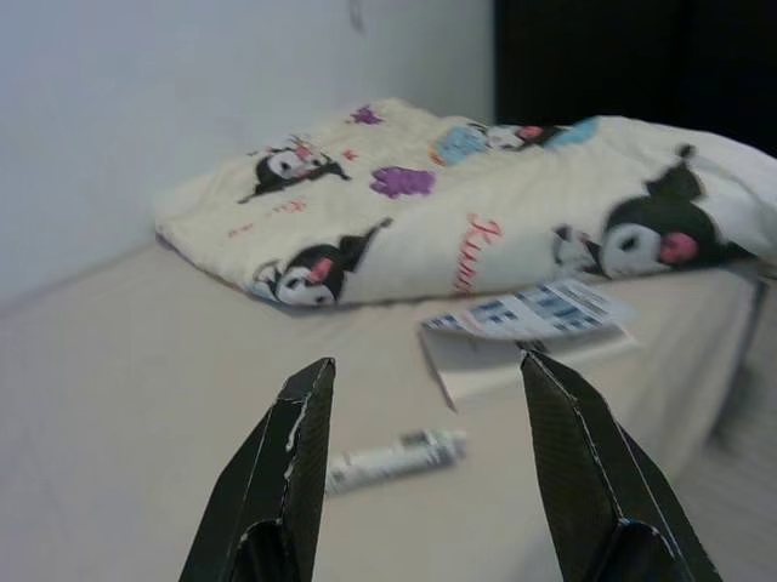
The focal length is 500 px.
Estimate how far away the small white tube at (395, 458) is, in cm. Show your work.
Real size ≈ 2.7 cm
Endpoints: (392, 445), (400, 477)
Size in pixels = √((400 − 392)² + (477 − 445)²) = 33 px
Depth = focal length × real size ÷ size in pixels = 500 × 2.7 ÷ 33 = 40.9 cm
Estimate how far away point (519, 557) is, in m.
0.35
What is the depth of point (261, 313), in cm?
69.0
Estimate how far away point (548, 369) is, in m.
0.10
